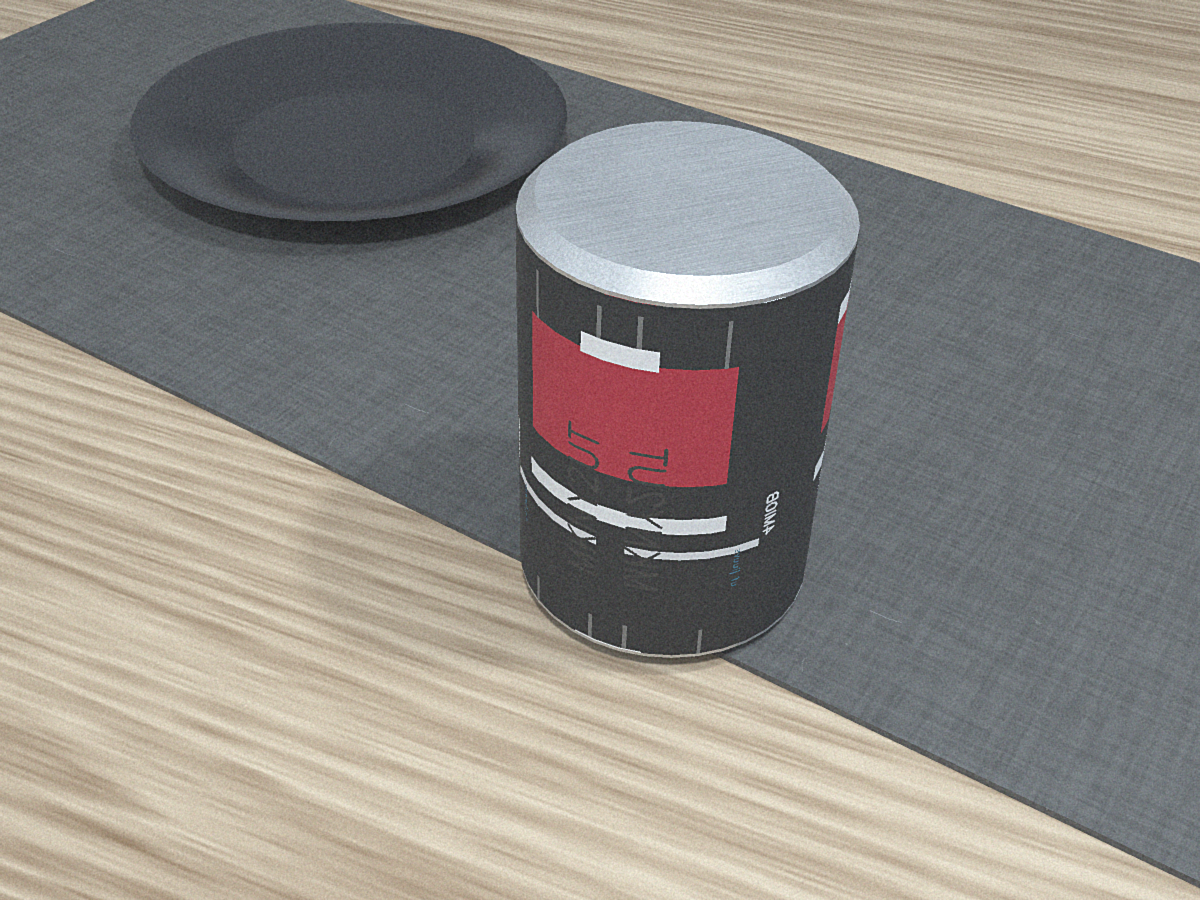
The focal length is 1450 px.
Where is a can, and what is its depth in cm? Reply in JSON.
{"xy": [675, 379], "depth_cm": 29.7}
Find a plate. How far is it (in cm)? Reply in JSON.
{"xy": [348, 121], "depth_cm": 55.9}
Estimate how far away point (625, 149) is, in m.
0.325
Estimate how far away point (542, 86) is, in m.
0.560
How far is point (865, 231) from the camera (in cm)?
51.3
